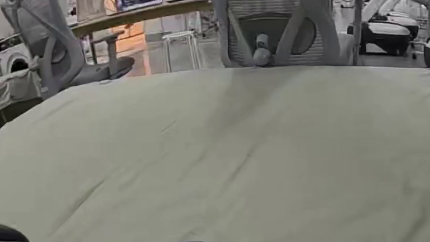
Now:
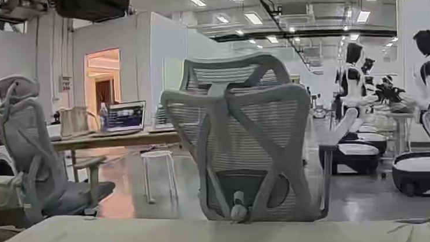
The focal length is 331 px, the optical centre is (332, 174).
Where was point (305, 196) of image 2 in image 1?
[333, 44]
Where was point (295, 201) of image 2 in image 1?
[322, 48]
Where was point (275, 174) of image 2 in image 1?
[301, 16]
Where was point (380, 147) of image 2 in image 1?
[412, 30]
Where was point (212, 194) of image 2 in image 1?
[233, 44]
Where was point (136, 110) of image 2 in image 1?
out of view
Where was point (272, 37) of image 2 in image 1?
out of view
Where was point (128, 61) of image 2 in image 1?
out of view
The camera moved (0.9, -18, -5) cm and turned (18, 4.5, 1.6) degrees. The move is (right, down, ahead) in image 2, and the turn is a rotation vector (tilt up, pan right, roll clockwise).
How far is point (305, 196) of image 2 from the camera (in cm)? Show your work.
Match in image 1: (333, 44)
Lens distortion: too large to triangulate
Depth ≈ 126.7 cm
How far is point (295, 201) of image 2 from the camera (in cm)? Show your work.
Match in image 1: (322, 48)
Lens distortion: too large to triangulate
Depth ≈ 125.5 cm
